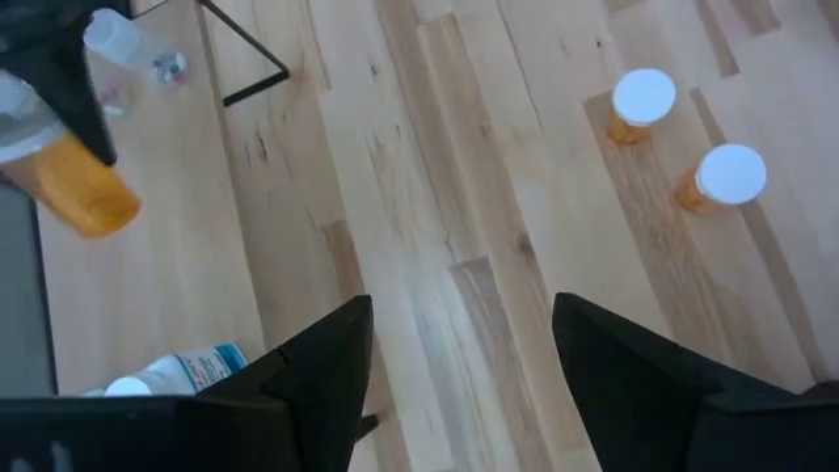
**Question:** A curtain is raised over the photo from its bottom edge. Which of the white cap at pixel x=645, y=91 or the white bottle at pixel x=178, y=374 gets covered first?
**Answer:** The white bottle.

**Question:** Numbering them 1 and 2 from the right in this photo, which gets number 1, the white bottle at pixel x=178, y=374 or the white cap at pixel x=645, y=91?
**Answer:** The white cap.

**Question:** In top-left-origin pixel coordinates, is the y of the white bottle at pixel x=178, y=374 minus the y of the white cap at pixel x=645, y=91 negative or positive?
**Answer:** Positive.

**Question:** If the camera photo were rotated 180 degrees, which side of the white cap at pixel x=645, y=91 would the white bottle at pixel x=178, y=374 appear on: right or left?
**Answer:** Right.

